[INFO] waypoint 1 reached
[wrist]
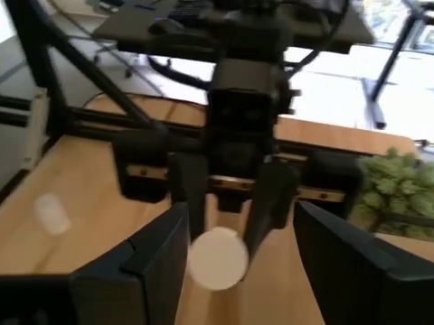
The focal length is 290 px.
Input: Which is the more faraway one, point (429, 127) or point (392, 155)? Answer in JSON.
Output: {"answer": "point (429, 127)"}
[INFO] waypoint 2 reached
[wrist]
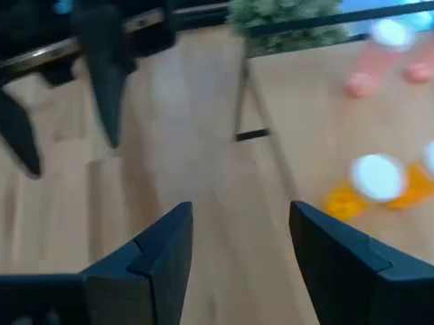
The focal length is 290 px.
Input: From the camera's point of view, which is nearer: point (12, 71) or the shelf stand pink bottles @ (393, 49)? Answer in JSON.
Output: {"answer": "point (12, 71)"}
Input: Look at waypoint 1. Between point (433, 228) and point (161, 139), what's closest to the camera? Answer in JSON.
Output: {"answer": "point (161, 139)"}
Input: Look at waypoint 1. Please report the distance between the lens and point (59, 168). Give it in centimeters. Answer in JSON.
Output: {"answer_cm": 53.7}
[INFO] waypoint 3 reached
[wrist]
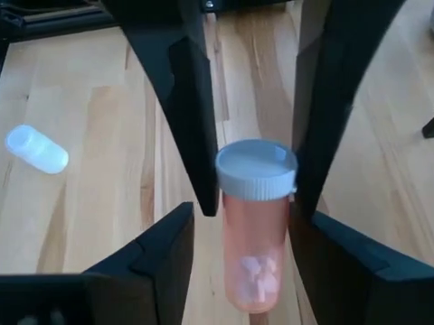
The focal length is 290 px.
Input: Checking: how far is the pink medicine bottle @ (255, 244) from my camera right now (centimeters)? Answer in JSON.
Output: {"answer_cm": 9.3}
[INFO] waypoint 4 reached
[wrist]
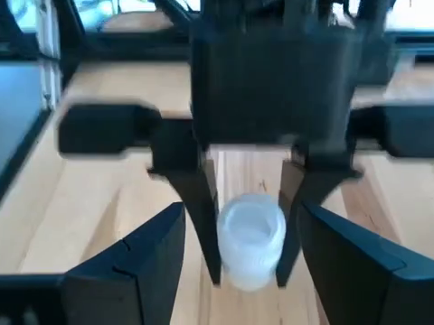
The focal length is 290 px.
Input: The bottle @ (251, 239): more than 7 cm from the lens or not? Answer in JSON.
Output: {"answer": true}
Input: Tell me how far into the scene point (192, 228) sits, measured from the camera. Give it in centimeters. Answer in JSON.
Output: {"answer_cm": 28.6}
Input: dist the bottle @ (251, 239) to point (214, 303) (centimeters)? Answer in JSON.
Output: {"answer_cm": 13.7}
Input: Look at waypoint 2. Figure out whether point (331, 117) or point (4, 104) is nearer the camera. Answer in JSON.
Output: {"answer": "point (4, 104)"}
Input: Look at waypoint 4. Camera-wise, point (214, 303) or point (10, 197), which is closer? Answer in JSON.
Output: {"answer": "point (214, 303)"}
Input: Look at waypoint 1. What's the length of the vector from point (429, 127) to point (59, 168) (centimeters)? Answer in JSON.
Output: {"answer_cm": 264.6}
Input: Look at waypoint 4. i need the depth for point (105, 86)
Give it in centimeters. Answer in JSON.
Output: {"answer_cm": 43.2}
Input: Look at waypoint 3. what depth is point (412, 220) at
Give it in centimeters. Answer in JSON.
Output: {"answer_cm": 27.2}
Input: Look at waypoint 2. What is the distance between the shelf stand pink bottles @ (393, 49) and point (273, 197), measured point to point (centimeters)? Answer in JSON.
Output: {"answer_cm": 21.3}
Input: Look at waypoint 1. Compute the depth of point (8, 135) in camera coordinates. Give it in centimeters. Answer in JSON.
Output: {"answer_cm": 176.9}
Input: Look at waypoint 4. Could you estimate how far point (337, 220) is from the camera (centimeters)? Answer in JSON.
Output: {"answer_cm": 8.6}
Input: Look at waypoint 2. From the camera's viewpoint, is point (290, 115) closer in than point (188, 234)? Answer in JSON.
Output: {"answer": false}
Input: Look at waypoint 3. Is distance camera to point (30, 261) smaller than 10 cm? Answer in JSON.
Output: {"answer": false}
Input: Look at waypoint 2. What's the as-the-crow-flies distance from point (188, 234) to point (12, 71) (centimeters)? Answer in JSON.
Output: {"answer_cm": 16.0}
